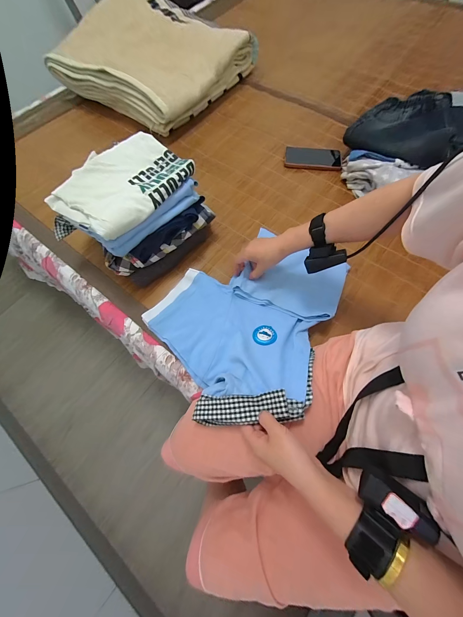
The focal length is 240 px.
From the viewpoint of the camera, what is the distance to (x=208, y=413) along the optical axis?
38.0cm

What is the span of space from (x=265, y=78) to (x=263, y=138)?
36.9 centimetres

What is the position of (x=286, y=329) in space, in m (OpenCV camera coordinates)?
(0.112, 0.043, 0.494)

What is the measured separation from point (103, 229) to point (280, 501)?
1.801 ft

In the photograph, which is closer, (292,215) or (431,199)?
(431,199)

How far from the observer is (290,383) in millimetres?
394

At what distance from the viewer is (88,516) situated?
0.75 metres

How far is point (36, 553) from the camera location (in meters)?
0.57

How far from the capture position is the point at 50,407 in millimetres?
915

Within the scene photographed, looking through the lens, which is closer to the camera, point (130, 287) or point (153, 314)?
point (153, 314)

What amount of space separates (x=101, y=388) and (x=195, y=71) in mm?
1119

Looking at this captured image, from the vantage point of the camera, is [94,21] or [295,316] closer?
[295,316]

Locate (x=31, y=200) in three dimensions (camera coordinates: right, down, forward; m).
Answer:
(-0.557, -0.301, 0.671)

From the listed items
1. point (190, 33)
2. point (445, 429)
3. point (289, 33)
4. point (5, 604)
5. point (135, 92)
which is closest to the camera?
point (445, 429)

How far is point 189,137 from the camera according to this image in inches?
30.38

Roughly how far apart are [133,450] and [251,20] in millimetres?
1732

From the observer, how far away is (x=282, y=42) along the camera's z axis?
908 millimetres

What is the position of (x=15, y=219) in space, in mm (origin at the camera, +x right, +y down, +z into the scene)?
(-582, -241, 650)

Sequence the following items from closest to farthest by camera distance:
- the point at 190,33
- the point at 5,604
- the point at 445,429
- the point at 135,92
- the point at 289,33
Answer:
the point at 445,429 < the point at 5,604 < the point at 135,92 < the point at 190,33 < the point at 289,33

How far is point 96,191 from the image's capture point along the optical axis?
1.555 feet

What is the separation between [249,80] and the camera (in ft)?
2.90

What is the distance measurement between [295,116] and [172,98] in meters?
0.38

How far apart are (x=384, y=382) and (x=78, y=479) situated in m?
0.97
